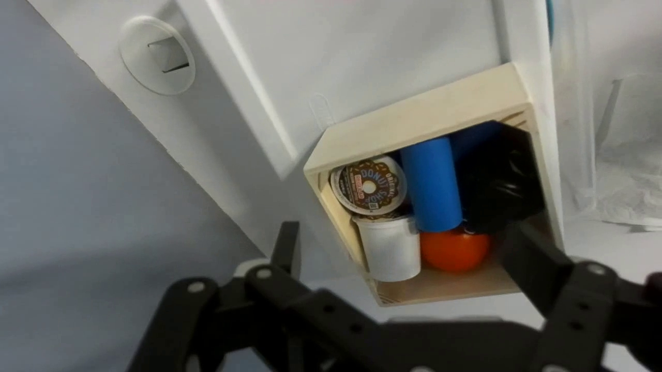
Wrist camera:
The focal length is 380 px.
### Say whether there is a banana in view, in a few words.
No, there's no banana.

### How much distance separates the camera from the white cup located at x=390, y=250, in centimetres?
25.2

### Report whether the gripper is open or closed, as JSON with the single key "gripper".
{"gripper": "open"}

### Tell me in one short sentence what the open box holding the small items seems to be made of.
The box seems to be made of light-coloured wood.

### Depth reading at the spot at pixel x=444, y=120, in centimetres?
20.3

